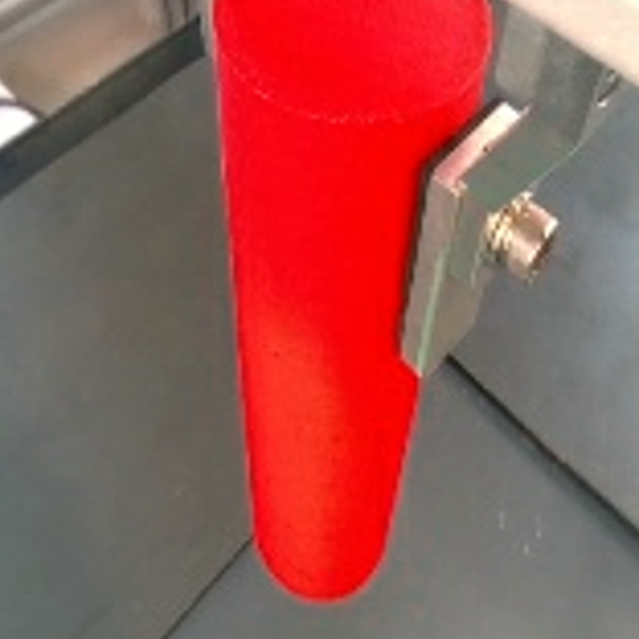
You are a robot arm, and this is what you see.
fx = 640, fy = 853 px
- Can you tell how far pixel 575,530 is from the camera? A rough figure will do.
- 42 cm
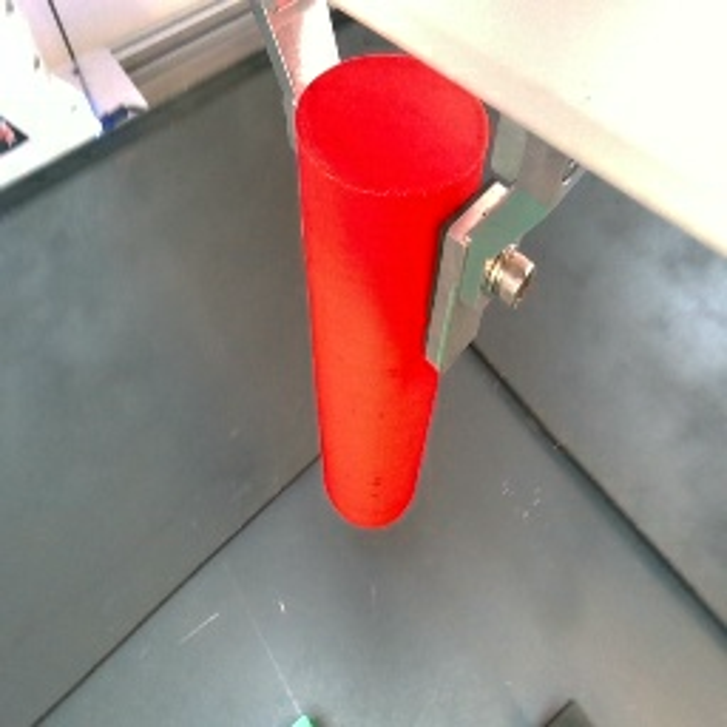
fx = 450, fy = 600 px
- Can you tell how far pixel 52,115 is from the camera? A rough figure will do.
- 38 cm
